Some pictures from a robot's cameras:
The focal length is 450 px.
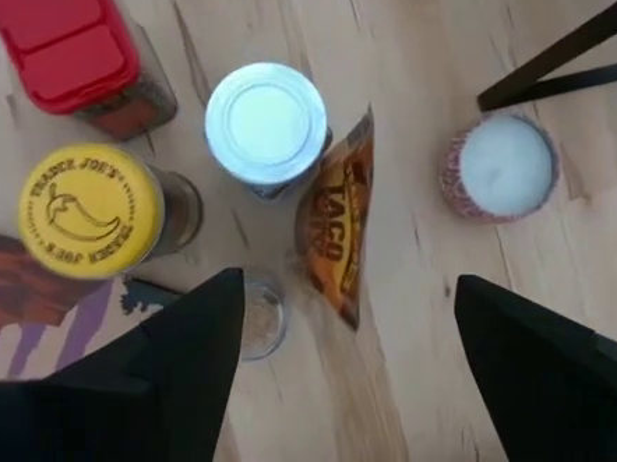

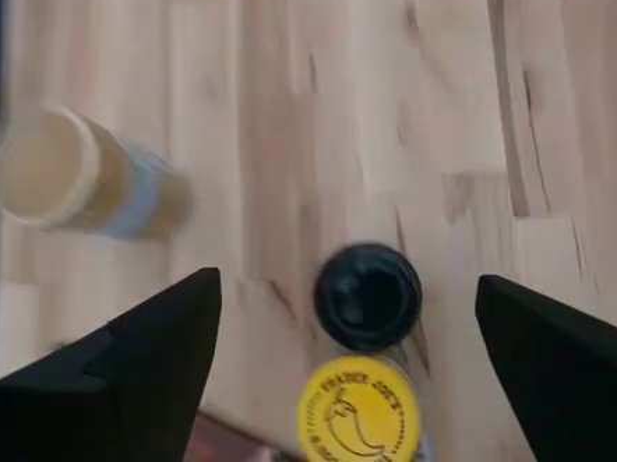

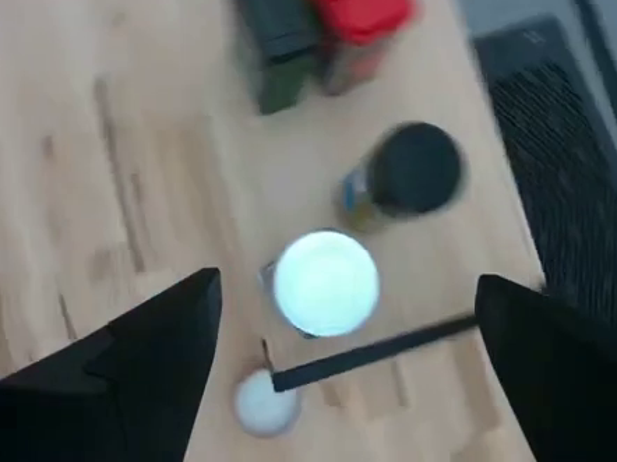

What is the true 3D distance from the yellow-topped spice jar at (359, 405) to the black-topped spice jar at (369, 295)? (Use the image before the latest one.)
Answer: ~42 mm
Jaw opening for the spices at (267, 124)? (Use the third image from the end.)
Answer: 45 mm
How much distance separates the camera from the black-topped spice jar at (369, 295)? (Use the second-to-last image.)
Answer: It's about 182 mm away.
